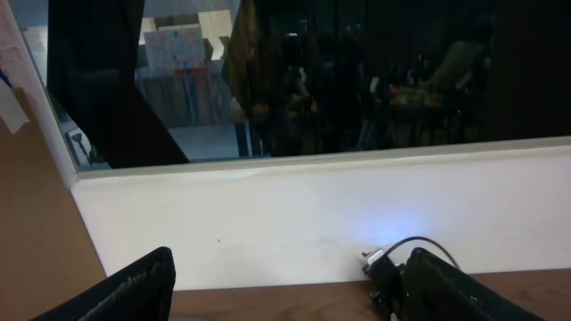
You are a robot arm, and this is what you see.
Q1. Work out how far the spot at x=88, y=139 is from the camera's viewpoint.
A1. 28.3 in

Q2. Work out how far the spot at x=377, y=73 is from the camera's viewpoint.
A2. 25.9 in

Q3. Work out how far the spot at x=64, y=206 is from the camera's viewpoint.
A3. 27.9 in

